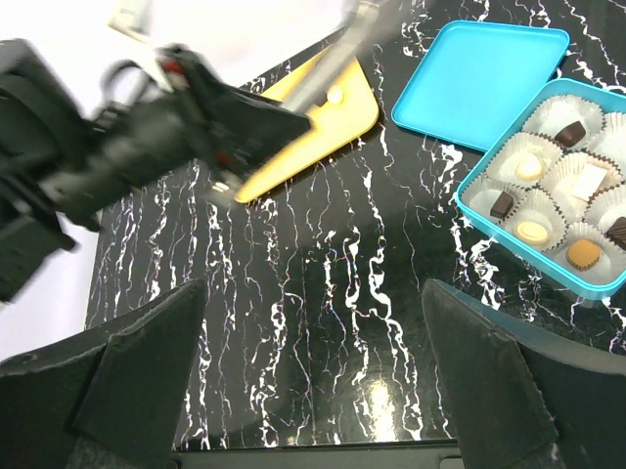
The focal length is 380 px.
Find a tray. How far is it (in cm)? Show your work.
Pixel: (481, 70)
Opposite edges: (442, 139), (513, 25)
Span in the image = √((513 − 442)² + (139 − 25)²) = 134 px
Physical span ≈ 19.2 cm
Depth = focal length × physical span / span in the image = 380 × 19.2 / 134 = 54.4 cm
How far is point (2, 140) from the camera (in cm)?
22.4
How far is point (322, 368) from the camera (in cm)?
53.1
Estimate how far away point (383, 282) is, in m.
0.52
